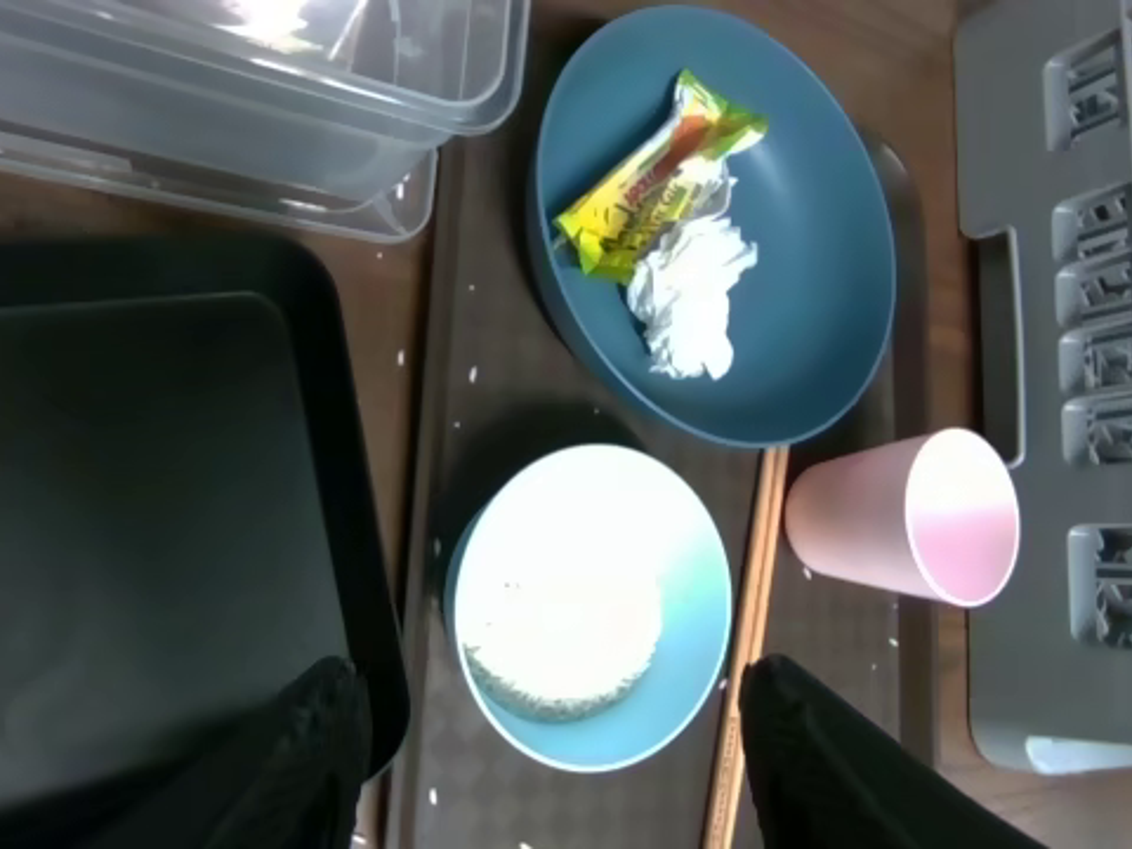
Question: The black tray at [62, 413] should sit in the middle of the final image. Trimming is not allowed, only adding canvas: which side, right or left?
Answer: left

Question: If the picture stays fixed, which way must the frame move to put the bowl at [812, 303] in the centre, right or left?
Answer: right

